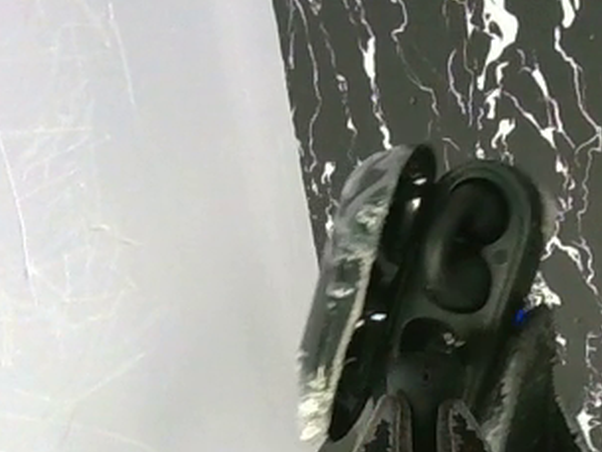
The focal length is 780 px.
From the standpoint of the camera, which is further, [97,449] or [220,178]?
[220,178]

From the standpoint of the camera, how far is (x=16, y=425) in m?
0.580

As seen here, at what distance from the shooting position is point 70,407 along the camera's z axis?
59.9 centimetres

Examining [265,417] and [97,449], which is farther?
[265,417]

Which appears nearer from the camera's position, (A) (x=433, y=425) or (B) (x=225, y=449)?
(A) (x=433, y=425)

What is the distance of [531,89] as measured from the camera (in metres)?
0.454

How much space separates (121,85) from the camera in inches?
25.22

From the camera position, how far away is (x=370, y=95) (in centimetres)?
58.0

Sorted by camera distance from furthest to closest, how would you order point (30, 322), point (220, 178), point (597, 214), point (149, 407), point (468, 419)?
point (220, 178)
point (149, 407)
point (30, 322)
point (597, 214)
point (468, 419)

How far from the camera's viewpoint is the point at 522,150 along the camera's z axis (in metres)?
0.465

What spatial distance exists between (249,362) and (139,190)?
0.169 m

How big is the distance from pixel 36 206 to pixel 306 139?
209mm

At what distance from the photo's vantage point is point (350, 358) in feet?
0.502

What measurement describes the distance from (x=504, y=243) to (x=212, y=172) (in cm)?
53.2

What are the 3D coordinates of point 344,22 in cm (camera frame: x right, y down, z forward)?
(3.4, -14.9, 59.3)

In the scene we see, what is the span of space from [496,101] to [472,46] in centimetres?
4.0

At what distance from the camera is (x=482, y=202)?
15.6cm

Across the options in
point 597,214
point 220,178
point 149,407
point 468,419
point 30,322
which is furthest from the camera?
point 220,178

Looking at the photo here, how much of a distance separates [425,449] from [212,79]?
56.9 centimetres

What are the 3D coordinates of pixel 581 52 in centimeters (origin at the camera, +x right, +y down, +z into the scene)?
(15.5, -9.7, 42.1)

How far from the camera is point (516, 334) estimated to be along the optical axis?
6.46 inches

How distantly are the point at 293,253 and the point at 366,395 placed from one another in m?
0.540

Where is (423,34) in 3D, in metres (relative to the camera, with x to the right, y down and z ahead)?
(0.082, -0.127, 0.525)
